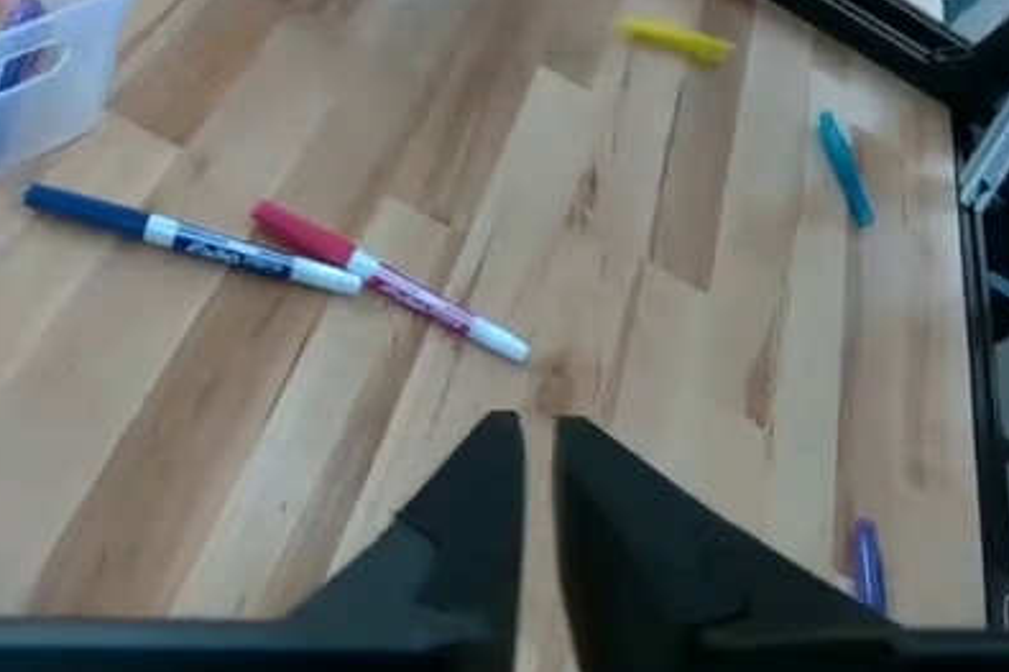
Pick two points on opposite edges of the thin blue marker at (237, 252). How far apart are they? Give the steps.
True size ≈ 13.5 cm
Endpoints: (27, 192), (359, 288)
Apparent size = √((359 − 27)² + (288 − 192)²) = 346 px
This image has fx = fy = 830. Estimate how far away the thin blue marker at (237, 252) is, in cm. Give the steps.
Distance = focal length × true size ÷ apparent size = 830 × 13.5 ÷ 346 = 32.4 cm
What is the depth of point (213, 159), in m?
0.370
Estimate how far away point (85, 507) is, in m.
0.282
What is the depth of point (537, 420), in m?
0.368
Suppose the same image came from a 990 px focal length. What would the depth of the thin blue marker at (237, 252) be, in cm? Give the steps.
Distance = focal length × true size ÷ apparent size = 990 × 13.5 ÷ 346 = 38.6 cm
